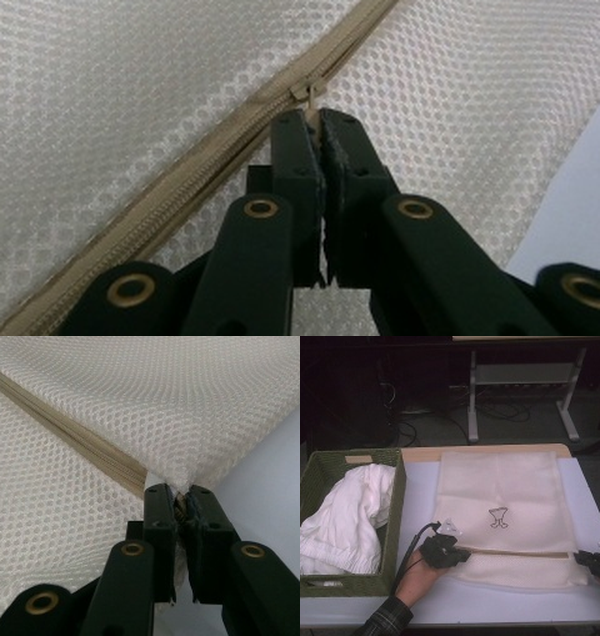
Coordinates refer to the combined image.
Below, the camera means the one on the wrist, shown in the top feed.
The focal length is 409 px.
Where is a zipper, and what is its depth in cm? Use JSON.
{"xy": [189, 182], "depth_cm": 9.6}
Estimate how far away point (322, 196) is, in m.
0.081
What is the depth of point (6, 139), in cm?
10.2
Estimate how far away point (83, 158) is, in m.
0.101
